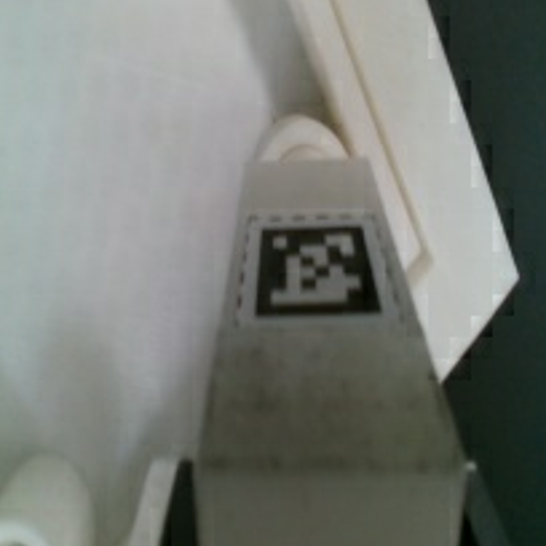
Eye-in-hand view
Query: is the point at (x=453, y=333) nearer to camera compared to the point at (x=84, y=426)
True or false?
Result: true
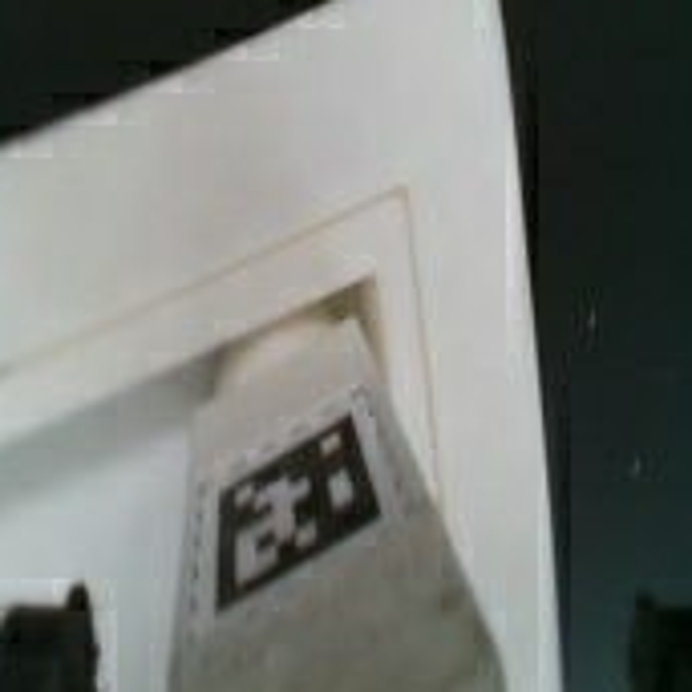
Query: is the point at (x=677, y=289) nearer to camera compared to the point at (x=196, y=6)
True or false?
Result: false
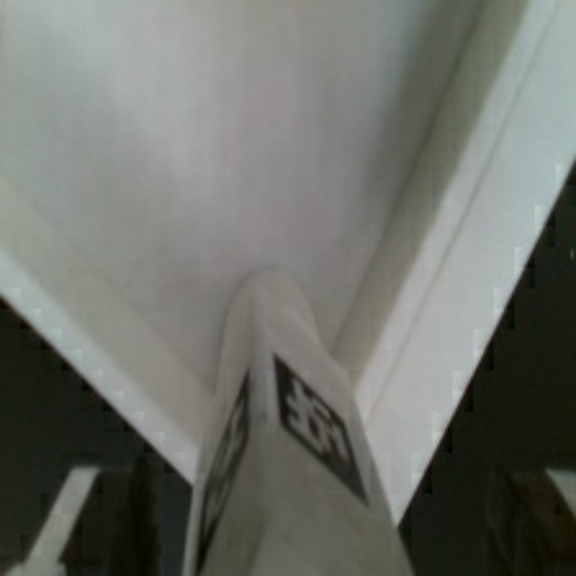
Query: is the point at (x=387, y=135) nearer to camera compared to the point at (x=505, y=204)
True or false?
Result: false
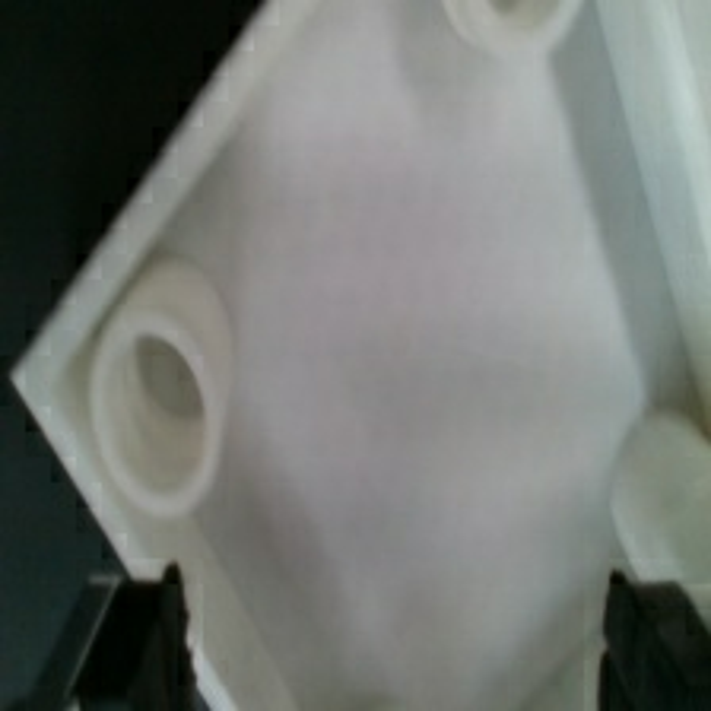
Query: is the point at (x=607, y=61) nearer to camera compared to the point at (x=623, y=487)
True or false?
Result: true
